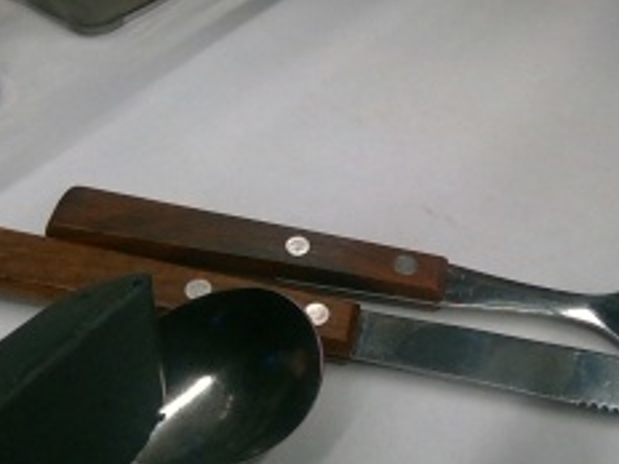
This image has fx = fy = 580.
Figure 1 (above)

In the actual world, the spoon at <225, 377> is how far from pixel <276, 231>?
4.1 centimetres

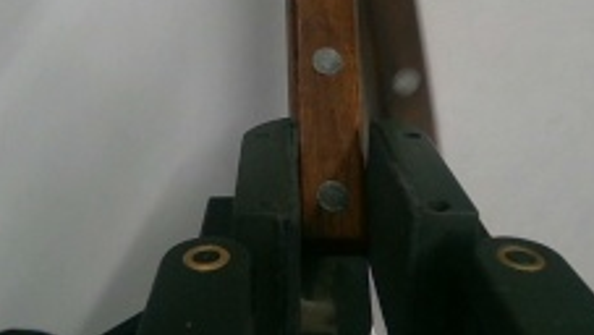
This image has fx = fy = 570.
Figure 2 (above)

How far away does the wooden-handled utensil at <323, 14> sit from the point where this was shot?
9.6 centimetres

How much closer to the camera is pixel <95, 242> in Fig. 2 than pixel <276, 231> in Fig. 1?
2.4 centimetres

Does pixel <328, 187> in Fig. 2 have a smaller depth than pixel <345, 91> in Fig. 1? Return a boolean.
true

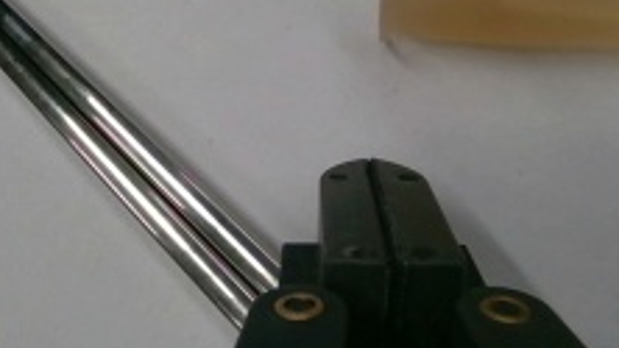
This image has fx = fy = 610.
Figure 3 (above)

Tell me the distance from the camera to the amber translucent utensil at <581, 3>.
11.0 centimetres

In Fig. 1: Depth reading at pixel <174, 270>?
13.7 centimetres

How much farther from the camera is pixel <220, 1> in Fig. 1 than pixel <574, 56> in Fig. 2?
7.3 centimetres

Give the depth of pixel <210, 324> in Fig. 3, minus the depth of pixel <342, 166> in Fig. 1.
-6.4 centimetres

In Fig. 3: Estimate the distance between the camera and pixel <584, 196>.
11.0 centimetres

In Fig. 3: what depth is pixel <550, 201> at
11.0 centimetres

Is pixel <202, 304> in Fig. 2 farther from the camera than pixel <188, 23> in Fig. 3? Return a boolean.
false

